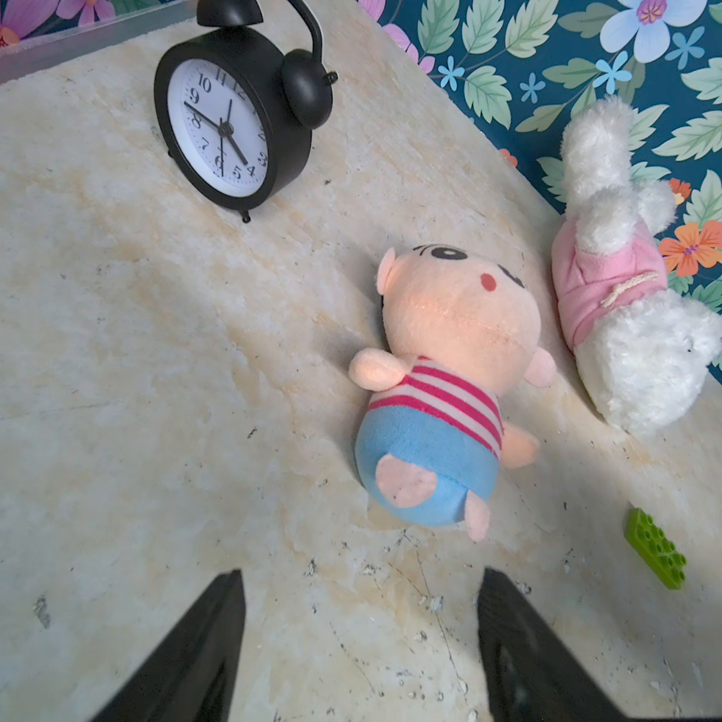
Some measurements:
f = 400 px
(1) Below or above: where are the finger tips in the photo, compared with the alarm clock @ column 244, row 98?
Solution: below
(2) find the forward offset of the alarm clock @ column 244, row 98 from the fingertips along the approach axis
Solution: 20.0 centimetres
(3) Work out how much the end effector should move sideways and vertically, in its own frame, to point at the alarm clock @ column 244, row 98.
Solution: 6.8 centimetres to the left / 11.0 centimetres up
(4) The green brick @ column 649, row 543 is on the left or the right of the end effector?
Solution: right
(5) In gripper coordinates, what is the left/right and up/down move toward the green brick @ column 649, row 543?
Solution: 25.3 centimetres to the right / 20.7 centimetres down
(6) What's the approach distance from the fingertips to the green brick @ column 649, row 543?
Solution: 19.0 centimetres
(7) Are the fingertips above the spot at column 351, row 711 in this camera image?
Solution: yes
